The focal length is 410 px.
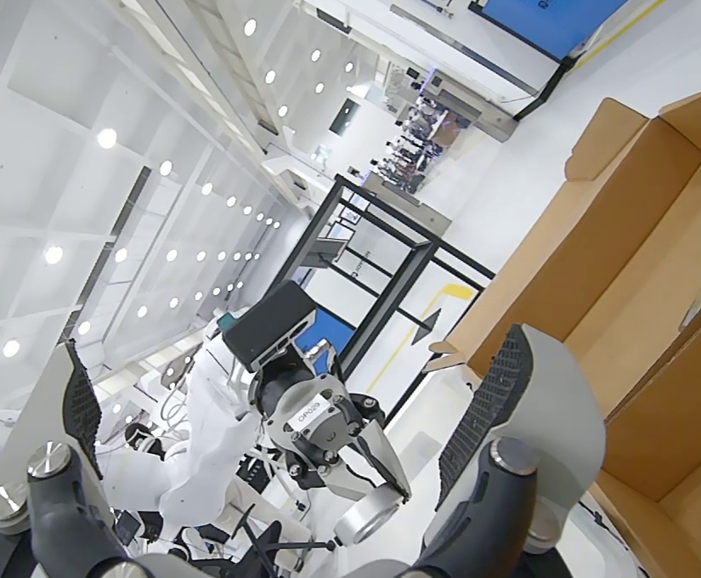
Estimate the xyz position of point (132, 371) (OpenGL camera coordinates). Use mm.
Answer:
(-2789, -1032, -5000)

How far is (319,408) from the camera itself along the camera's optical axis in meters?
0.320

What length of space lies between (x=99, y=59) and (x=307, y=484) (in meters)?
4.040

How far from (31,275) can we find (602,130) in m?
4.475

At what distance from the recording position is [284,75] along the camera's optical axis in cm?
485.1

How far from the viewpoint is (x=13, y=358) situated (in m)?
3.760

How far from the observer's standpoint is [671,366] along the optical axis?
25.1 centimetres

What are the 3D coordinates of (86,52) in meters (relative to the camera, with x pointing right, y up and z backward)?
(-2.069, 1.895, -3.017)

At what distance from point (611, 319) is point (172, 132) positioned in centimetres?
474.2

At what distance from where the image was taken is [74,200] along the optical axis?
3567 mm

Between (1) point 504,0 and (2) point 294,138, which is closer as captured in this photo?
(1) point 504,0

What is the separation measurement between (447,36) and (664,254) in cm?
303.3

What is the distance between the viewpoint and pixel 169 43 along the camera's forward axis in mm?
3421

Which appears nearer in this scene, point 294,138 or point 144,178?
point 144,178

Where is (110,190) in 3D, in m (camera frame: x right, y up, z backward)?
(-2.381, 1.017, -3.877)

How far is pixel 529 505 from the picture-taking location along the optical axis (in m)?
0.069

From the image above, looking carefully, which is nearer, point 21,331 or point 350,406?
point 350,406

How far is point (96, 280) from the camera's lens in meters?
4.240

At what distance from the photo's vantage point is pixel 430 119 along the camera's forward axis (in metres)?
4.516

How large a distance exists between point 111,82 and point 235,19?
136.4 centimetres

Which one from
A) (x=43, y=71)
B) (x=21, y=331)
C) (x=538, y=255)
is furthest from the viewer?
(x=21, y=331)

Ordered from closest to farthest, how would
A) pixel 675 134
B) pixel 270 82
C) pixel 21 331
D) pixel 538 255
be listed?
pixel 675 134, pixel 538 255, pixel 21 331, pixel 270 82

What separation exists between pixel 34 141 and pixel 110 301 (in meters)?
2.106
